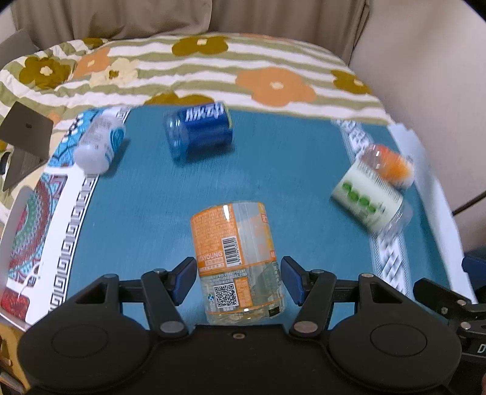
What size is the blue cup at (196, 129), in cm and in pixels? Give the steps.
Real size ≈ 8.6 cm
Opposite edges: (167, 140), (230, 117)
Apparent size = √((230 - 167)² + (140 - 117)²) = 67 px
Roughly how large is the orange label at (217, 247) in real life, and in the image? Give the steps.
Real size ≈ 4.1 cm
Opposite edges: (209, 208), (222, 271)
Apparent size = √((222 - 209)² + (271 - 208)²) = 64 px
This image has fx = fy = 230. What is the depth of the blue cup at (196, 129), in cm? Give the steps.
Distance from the camera = focal length · real size / apparent size = 230 · 8.6 / 67 = 29.5 cm
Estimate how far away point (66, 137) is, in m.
0.319
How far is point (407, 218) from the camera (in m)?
0.234
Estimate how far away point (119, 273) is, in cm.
23.3
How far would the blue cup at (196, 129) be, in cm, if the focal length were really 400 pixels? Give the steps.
Distance from the camera = focal length · real size / apparent size = 400 · 8.6 / 67 = 51.3 cm
